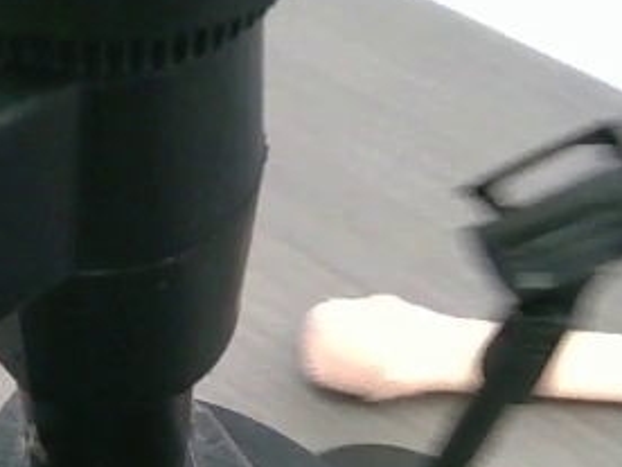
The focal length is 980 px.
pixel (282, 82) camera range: 676 millimeters
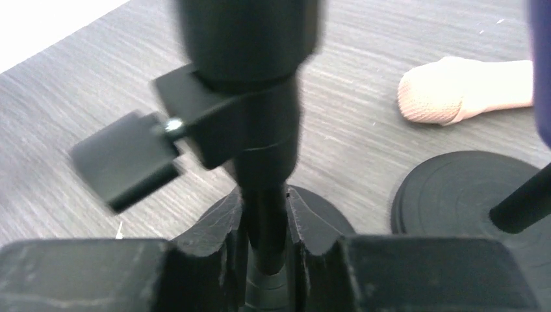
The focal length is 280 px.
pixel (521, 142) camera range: 206 millimeters
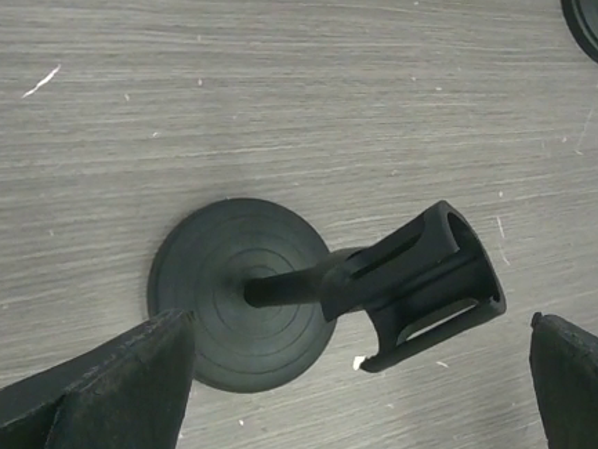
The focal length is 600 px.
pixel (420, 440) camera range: 387 millimeters
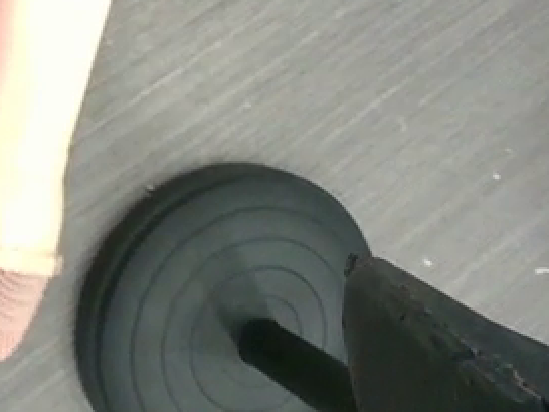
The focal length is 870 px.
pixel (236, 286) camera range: 288 millimeters
